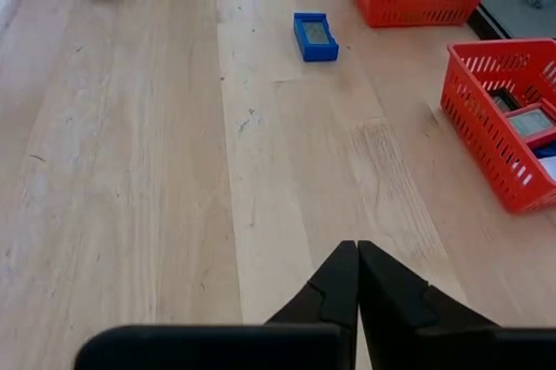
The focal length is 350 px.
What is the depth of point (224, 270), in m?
0.218
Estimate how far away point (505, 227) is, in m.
0.263
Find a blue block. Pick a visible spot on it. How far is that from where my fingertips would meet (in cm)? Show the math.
Where the fingertips would meet: at (356, 253), depth ~ 10.9 cm
Blue block: at (318, 46), depth ~ 33.8 cm
Ahead = object depth - fingertip depth = 33.8 - 10.9 = 22.9 cm
Right of the fingertips ~ -1.5 cm
Down from the fingertips ~ -16.2 cm
Straight-line distance = sqrt(ahead**2 + right**2 + down**2) = sqrt(22.9**2 + (-1.5)**2 + (-16.2)**2) = 28.1 cm
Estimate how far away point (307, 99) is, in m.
0.317
